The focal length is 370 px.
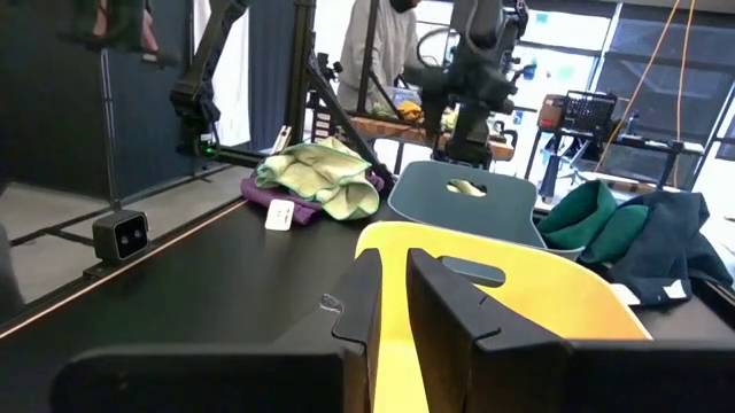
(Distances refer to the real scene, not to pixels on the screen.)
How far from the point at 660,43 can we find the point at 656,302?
303.1 centimetres

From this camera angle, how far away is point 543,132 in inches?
113.70

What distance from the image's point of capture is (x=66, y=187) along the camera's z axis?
6.726 feet

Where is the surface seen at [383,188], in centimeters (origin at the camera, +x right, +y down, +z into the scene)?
(3.3, -3.5, 76.3)

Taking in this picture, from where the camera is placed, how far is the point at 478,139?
66.5 cm

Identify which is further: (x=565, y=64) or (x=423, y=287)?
(x=565, y=64)

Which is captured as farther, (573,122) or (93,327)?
(573,122)

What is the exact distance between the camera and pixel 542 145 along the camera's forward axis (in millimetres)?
2948

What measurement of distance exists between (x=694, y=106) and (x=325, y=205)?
3.378 m

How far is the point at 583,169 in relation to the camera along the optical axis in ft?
9.691

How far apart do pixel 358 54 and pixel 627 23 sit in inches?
87.71

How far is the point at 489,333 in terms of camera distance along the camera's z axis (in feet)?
0.202

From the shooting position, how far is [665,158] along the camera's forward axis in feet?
9.347

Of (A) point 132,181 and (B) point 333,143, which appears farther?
(A) point 132,181

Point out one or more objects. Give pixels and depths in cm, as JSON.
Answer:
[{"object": "person", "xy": [385, 46], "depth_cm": 172.9}]

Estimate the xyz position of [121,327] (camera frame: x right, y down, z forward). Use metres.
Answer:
(-0.213, 0.106, 0.322)

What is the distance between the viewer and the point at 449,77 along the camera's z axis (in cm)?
52.6

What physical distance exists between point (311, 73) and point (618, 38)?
293.7cm
